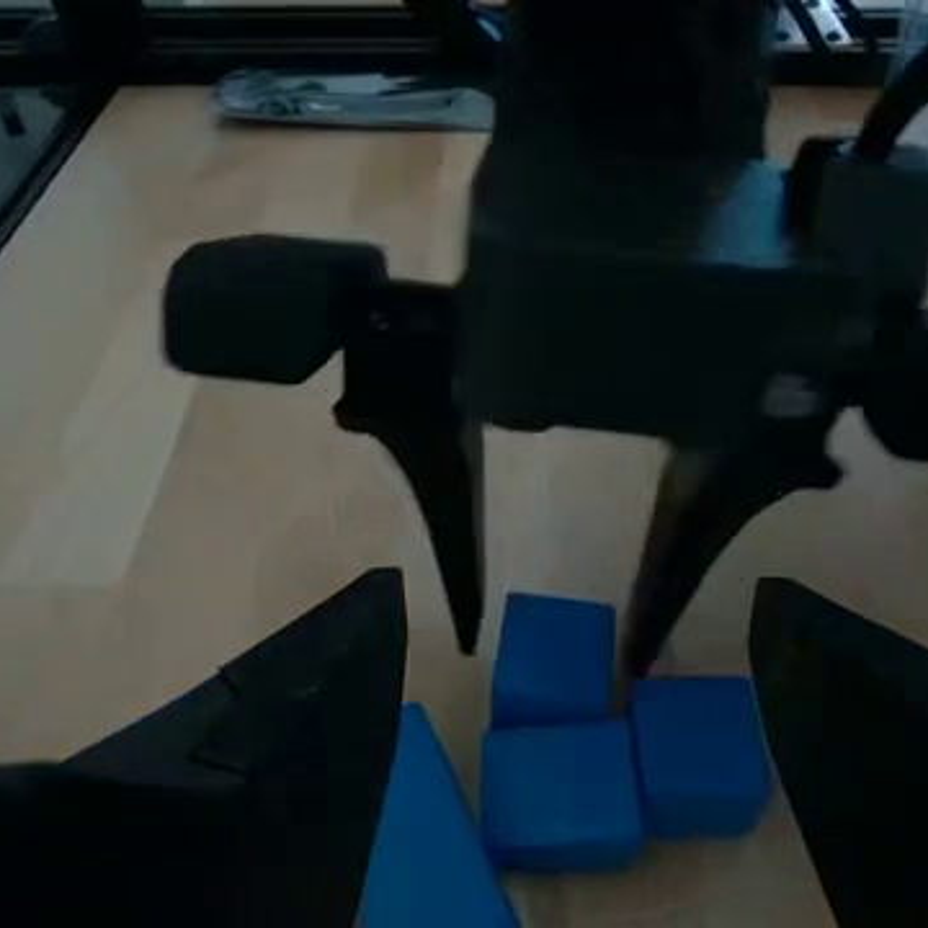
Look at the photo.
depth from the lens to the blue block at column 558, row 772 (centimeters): 20.3
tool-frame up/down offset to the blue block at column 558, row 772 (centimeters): 8.5 down
